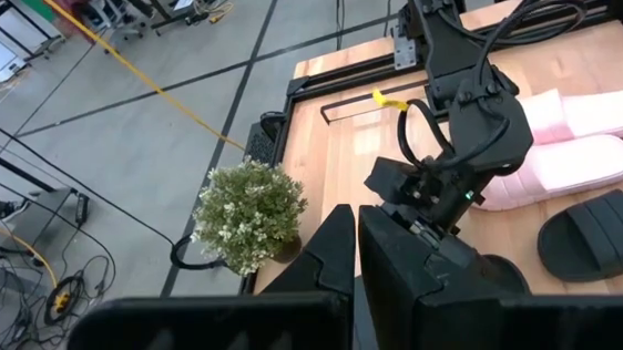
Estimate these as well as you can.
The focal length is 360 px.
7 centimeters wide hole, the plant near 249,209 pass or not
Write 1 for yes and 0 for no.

0

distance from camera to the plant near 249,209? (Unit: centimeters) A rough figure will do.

53 centimeters

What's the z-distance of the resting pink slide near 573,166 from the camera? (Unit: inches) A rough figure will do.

21 inches

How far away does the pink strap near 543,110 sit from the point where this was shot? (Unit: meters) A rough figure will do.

0.57 meters

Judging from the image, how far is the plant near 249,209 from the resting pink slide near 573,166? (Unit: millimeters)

485 millimeters

